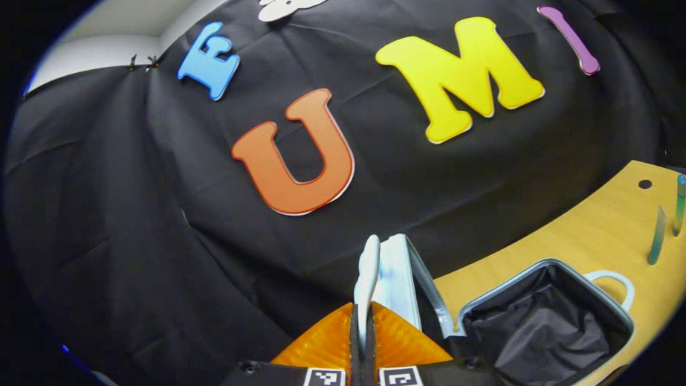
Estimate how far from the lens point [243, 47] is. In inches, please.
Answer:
21.5 in
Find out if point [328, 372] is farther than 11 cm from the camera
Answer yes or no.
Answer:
No
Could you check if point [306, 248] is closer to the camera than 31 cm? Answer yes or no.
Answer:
No
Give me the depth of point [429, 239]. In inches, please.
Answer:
21.6 in
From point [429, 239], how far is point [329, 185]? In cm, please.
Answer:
28.9 cm
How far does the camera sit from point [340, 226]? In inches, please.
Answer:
22.9 in
